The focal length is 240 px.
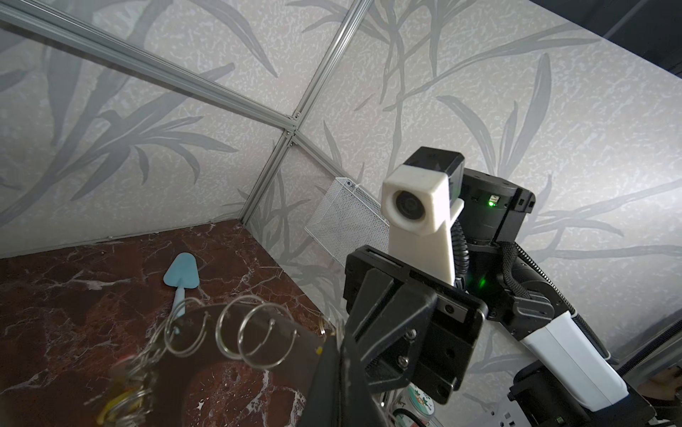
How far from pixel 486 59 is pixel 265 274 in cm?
82.3

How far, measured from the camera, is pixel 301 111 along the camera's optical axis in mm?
783

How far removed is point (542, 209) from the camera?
22.93 inches

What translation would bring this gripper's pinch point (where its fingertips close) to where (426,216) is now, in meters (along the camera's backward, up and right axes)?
(-0.044, 0.049, 0.051)

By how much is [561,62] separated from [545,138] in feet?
0.516

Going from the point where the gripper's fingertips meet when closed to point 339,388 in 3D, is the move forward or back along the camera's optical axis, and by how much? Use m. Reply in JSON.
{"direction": "back", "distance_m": 0.023}

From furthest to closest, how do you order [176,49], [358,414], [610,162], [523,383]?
[610,162] > [176,49] > [523,383] > [358,414]

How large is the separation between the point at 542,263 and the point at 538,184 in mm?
182

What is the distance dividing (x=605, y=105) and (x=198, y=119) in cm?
91.3

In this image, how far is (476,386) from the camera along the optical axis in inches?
26.42

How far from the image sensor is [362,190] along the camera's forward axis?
0.729 metres

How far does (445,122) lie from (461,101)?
0.061m

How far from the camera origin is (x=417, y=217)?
145 millimetres

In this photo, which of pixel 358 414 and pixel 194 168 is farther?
pixel 194 168

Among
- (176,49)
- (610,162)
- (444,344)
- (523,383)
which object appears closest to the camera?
(444,344)

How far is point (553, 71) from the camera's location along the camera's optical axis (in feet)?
1.813

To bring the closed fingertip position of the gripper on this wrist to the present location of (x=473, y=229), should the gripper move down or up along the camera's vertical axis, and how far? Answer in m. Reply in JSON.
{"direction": "up", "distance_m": 0.037}

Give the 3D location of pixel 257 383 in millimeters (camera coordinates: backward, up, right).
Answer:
(-502, -335, -172)

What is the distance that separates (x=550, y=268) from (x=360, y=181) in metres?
0.529

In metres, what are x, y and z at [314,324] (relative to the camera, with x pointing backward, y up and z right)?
(-0.721, -0.314, -0.076)

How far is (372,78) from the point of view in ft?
2.339

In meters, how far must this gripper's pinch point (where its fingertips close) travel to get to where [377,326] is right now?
0.054

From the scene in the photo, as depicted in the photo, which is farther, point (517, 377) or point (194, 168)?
point (194, 168)

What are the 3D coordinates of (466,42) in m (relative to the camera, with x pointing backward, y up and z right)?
(-0.613, 0.408, 0.324)

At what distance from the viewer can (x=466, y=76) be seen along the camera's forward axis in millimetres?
620

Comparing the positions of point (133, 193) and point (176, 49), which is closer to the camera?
point (176, 49)

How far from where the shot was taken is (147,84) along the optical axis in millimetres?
438
